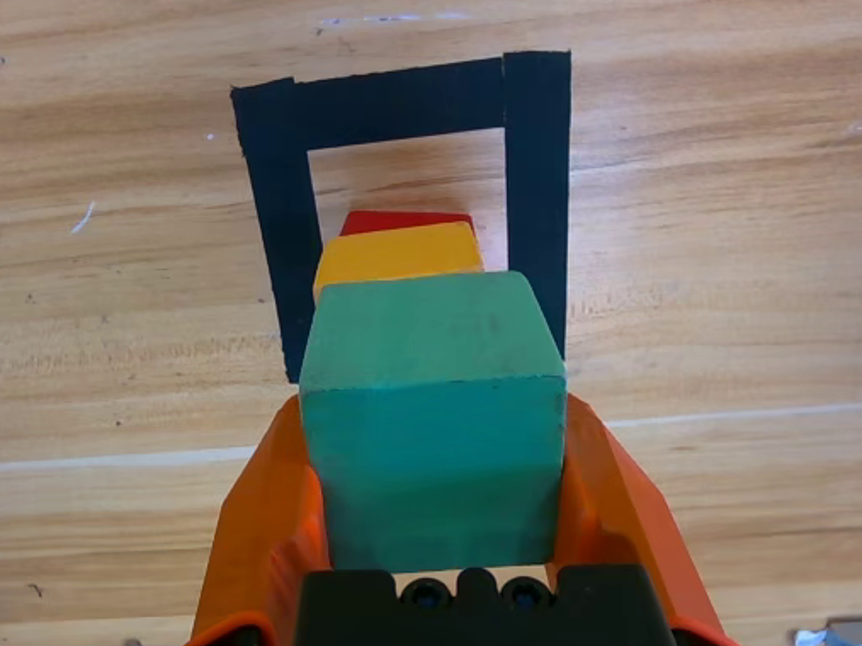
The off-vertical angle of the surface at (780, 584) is 90 degrees.
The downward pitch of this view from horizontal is 67 degrees.
